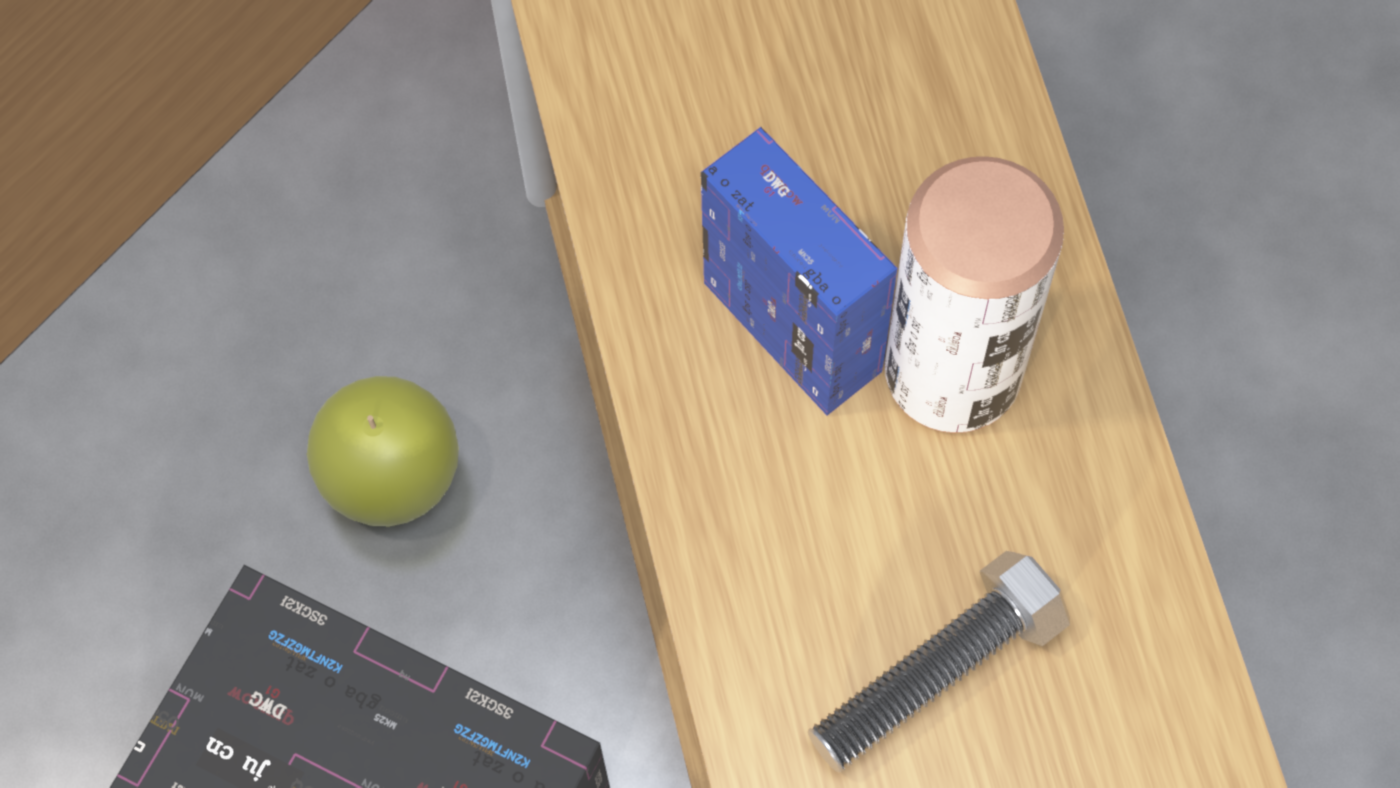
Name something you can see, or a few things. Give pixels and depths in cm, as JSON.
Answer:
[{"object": "can", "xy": [970, 291], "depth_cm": 79.6}]

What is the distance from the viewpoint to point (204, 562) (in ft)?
3.644

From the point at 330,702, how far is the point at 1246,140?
0.531 meters

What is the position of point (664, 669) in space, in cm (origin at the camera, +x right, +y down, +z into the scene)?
(-1.6, 12.5, 108.1)

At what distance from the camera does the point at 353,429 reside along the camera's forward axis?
3.501 ft

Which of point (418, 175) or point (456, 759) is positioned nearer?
point (456, 759)

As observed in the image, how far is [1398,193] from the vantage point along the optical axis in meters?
1.172

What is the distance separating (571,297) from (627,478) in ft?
0.317

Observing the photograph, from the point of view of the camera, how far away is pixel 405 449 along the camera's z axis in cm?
106.6

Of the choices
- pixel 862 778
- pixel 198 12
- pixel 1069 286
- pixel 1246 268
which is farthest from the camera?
pixel 198 12

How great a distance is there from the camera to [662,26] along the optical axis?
98.6 centimetres

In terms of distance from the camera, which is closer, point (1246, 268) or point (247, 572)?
point (247, 572)

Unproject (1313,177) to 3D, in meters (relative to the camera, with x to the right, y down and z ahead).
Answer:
(0.302, -0.106, 1.176)

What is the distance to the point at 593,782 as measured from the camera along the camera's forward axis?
1008 millimetres

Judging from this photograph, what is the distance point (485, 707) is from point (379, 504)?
129mm

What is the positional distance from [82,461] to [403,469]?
6.78 inches

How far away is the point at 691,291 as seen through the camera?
94.1 centimetres

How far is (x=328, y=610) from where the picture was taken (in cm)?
100.1
